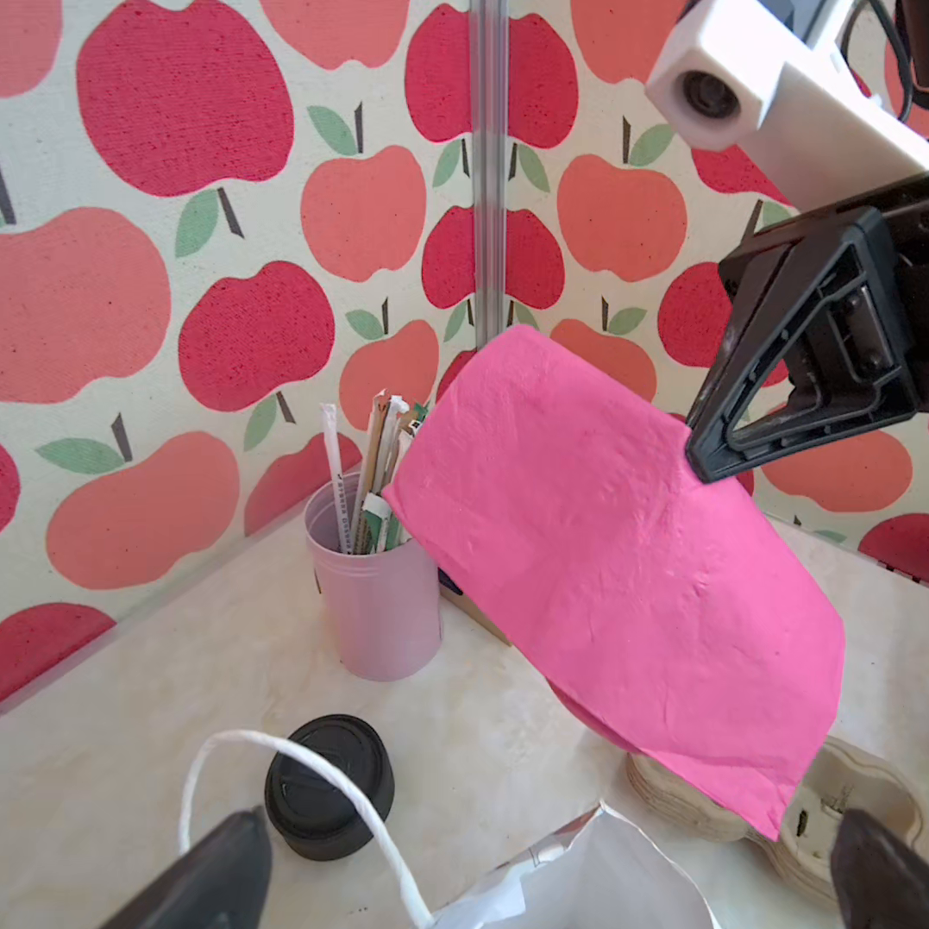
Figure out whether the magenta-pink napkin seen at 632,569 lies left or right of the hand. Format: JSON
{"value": "right"}
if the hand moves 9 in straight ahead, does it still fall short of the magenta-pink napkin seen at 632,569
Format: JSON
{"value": false}
